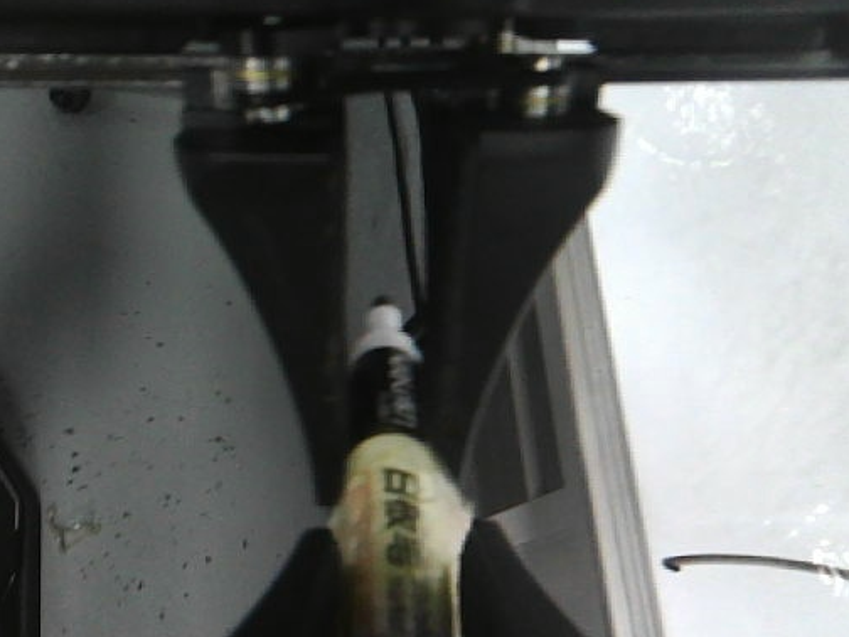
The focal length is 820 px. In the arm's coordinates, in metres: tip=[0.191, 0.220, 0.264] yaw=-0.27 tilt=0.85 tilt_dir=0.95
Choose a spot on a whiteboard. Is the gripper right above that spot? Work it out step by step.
Whiteboard: pixel (765, 213)
Spot straight below the gripper: (408, 587)
Offset right in the picture: about 0.179 m
Offset up in the picture: about 0.154 m
Picture right, in the arm's axes = (cos(yaw), sin(yaw)) = (cos(-0.27), sin(-0.27)) = (0.964, -0.267)
Picture up, in the arm's axes = (-sin(yaw), cos(yaw)) = (0.267, 0.964)
Move = offset right * picture right + offset up * picture up = 0.179 * (0.964, -0.267) + 0.154 * (0.267, 0.964) = (0.214, 0.101) m
New position = tip + move = (0.191, 0.220) + (0.214, 0.101) = (0.405, 0.321) m
Distance to move = sqrt(0.214^2 + 0.101^2) = 0.237 m
Lined up (within 0.02 m)? 0.237 >= 0.02, so no
